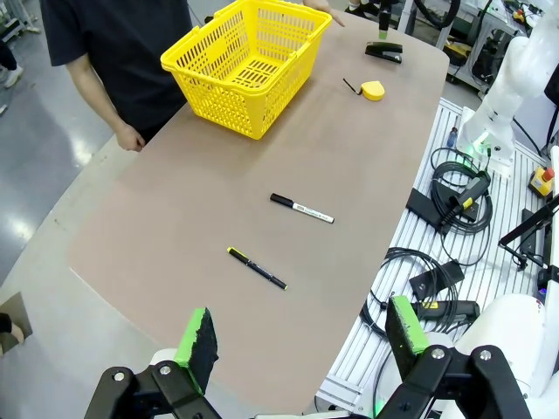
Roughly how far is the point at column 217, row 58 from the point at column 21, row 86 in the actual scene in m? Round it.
3.0 metres
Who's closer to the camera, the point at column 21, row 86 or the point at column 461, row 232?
The point at column 461, row 232
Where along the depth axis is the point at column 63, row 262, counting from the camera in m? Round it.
1.5 metres
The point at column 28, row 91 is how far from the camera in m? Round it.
2.2 metres
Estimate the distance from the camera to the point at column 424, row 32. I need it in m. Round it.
2.3 metres
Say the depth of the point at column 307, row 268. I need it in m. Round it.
0.6 metres
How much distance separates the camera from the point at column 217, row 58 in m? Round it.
0.7 metres
